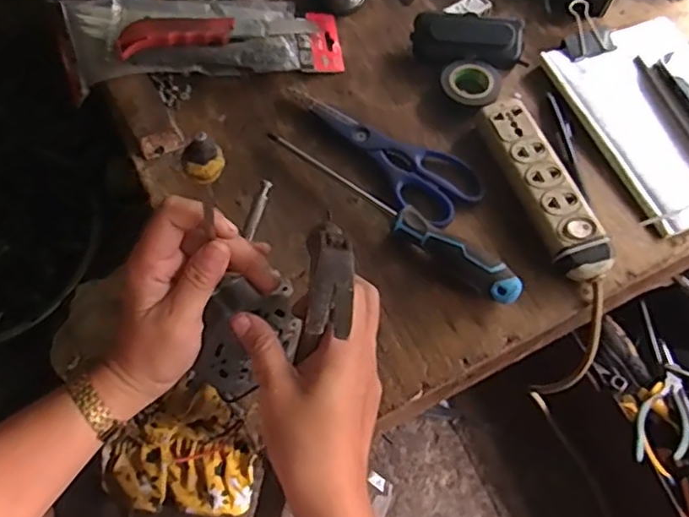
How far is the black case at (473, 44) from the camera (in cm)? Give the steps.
Edge pixels: (410, 35), (524, 44)
Physical size parallel to the image plane ≈ 11.7 cm
Apparent size = √((524 − 410)² + (44 − 35)²) = 114 px
Focal length ≈ 600 px
Distance = focal length × physical size ÷ apparent size = 600 × 11.7 ÷ 114 = 61.6 cm
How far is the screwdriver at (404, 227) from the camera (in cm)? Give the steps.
Edge pixels: (266, 136), (522, 294)
Physical size parallel to the image plane ≈ 25.8 cm
Apparent size = √((522 − 266)² + (294 − 136)²) = 301 px
Distance = focal length × physical size ÷ apparent size = 600 × 25.8 ÷ 301 = 51.4 cm
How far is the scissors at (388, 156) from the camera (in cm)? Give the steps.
Edge pixels: (308, 111), (481, 183)
Physical size parallel to the image plane ≈ 17.7 cm
Apparent size = √((481 − 308)² + (183 − 111)²) = 187 px
Distance = focal length × physical size ÷ apparent size = 600 × 17.7 ÷ 187 = 56.8 cm
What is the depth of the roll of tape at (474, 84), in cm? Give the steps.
Edge pixels: (439, 83), (501, 83)
Physical size parallel to the image plane ≈ 6.1 cm
Apparent size = 501 − 439 = 62 px
Distance = focal length × physical size ÷ apparent size = 600 × 6.1 ÷ 62 = 59.0 cm
